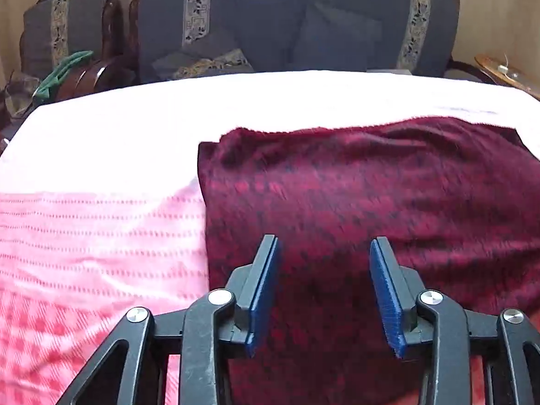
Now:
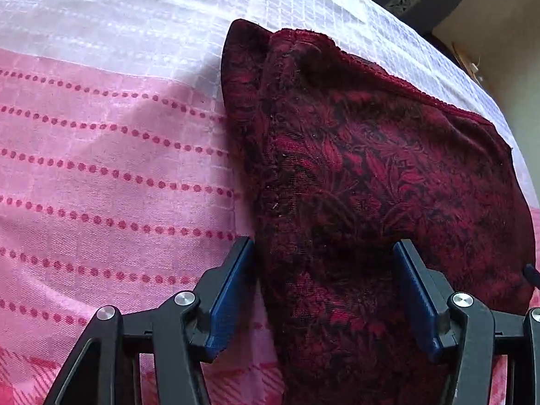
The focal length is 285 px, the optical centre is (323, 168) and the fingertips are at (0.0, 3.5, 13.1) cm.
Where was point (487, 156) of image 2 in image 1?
[429, 148]
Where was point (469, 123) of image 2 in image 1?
[398, 129]
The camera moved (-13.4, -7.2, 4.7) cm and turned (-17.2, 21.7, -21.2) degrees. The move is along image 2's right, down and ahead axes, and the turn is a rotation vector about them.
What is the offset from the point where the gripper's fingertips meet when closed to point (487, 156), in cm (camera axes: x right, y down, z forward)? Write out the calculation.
In image 1: (429, 148)
Lens distortion: too large to triangulate
Depth by eye ≈ 22.3 cm
Right of the camera ≈ 14.6 cm
Down from the camera ≈ -1.1 cm
From the fingertips = (right, down, depth) − fingertips = (14.6, -1.1, 22.3) − (0.0, 3.5, 13.1) = (14.6, -4.6, 9.2) cm
Is that point where the fingertips would close? no
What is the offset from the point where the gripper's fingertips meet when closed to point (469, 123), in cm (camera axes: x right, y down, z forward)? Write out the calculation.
In image 1: (398, 129)
Lens distortion: too large to triangulate
Depth by eye ≈ 21.5 cm
Right of the camera ≈ 12.3 cm
Down from the camera ≈ -3.8 cm
From the fingertips = (right, down, depth) − fingertips = (12.3, -3.8, 21.5) − (0.0, 3.5, 13.1) = (12.3, -7.3, 8.4) cm
Is that point where the fingertips would close? no
